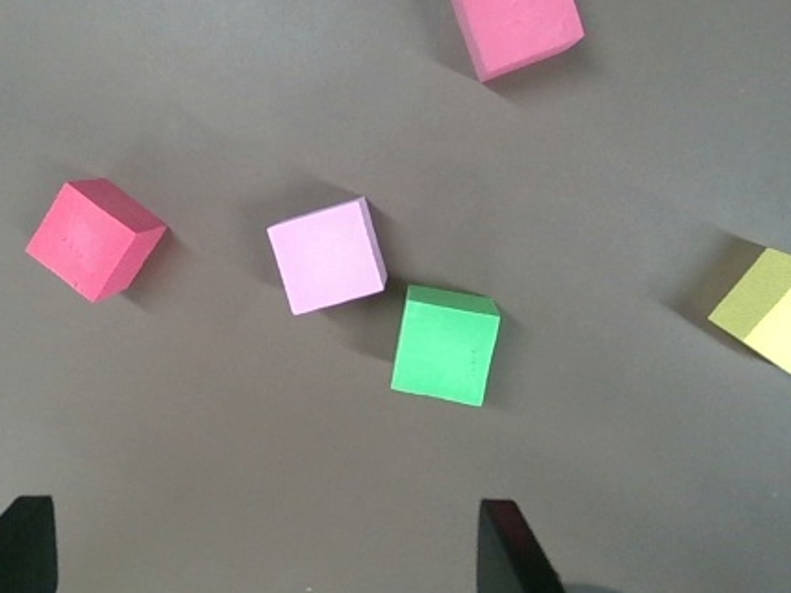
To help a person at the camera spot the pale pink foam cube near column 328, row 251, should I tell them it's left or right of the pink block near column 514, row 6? Left.
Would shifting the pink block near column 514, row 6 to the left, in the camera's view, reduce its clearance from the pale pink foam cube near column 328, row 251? Yes.
